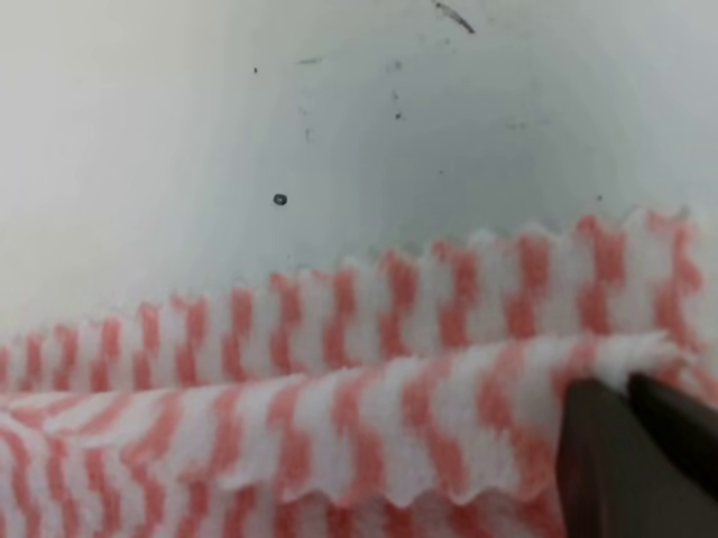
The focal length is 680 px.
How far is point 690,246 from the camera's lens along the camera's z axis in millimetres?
130

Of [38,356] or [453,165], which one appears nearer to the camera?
[453,165]

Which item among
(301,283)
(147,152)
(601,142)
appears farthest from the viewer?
(147,152)

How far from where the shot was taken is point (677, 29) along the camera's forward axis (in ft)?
0.46

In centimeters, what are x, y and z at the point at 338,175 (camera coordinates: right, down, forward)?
(-0.2, -2.8, 16.8)

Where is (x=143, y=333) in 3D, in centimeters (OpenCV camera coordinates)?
(-5.4, 1.2, 18.2)

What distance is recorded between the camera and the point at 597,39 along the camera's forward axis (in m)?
0.15

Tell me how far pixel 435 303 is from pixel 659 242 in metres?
0.04

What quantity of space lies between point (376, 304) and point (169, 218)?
0.07 m

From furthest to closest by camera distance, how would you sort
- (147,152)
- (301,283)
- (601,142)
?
(147,152), (301,283), (601,142)

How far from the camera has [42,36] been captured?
216 mm

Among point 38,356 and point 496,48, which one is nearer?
point 496,48

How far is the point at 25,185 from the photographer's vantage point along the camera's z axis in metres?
0.21

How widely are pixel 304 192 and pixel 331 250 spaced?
1.7cm

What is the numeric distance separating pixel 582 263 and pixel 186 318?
9.8cm

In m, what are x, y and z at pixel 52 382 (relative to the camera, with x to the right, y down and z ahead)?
(-0.083, 0.026, 0.194)

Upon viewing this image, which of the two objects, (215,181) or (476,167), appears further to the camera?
(215,181)

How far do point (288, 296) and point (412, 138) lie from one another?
0.05 m

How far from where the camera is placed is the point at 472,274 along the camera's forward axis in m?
0.15

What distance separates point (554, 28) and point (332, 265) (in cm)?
7.2

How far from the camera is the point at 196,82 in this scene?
18.9 cm

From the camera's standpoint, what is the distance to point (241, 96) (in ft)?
0.60

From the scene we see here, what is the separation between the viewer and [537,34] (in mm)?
151
